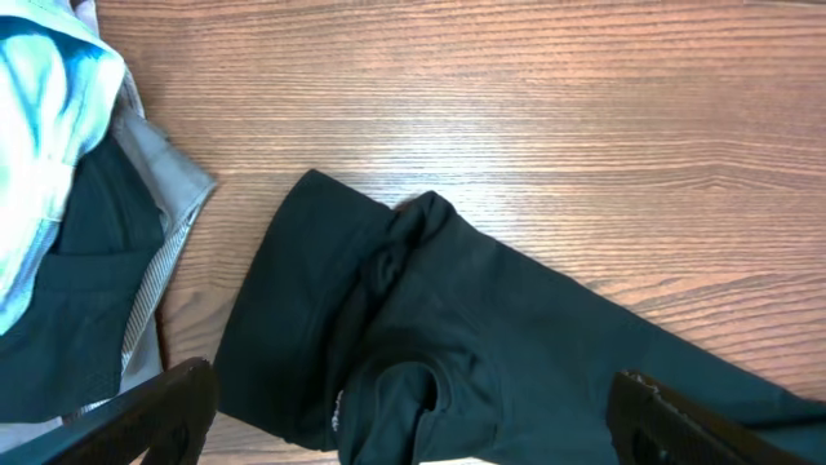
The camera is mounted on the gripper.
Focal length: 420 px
Going 5.5 centimetres along the direction the fingers point: short of the black fabric at (61, 344) still?
Yes
Work out how far left or right the black fabric at (61, 344) is from the claw. (Unit: cm) Number only. Use signs: + is right.
-18.8
